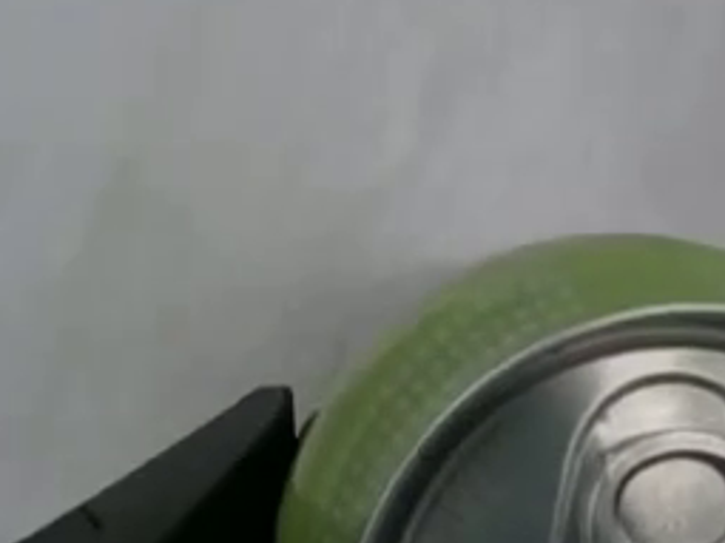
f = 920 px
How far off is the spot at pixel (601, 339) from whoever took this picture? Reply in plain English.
It's 7.1 cm away.
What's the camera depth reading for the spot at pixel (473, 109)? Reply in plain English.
Looks like 22.7 cm.
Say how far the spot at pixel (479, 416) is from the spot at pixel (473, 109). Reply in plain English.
Best guess: 16.4 cm.
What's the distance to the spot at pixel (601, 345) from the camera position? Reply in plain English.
The camera is 7.1 cm from the spot at pixel (601, 345).
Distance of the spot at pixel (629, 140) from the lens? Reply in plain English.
About 22.7 cm from the camera.
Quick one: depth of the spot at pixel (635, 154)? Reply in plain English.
The depth is 22.7 cm.
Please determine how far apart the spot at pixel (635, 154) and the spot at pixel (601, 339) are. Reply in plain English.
About 16.7 cm apart.
